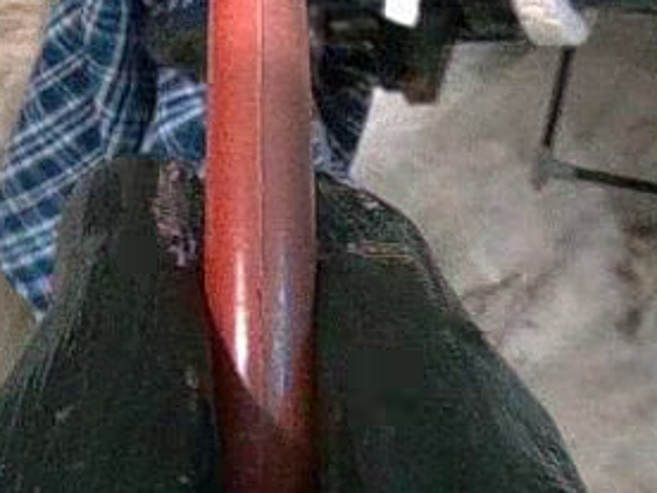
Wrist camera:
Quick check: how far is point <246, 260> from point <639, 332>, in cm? Around 131.5 cm.
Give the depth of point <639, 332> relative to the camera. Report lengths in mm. Depth: 1323 mm.
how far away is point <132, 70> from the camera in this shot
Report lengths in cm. I'd say 32.9 cm.
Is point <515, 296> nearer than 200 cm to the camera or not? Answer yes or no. yes
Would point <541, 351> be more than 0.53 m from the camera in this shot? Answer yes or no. yes
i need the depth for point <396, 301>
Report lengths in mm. I'd estimate 72 mm.
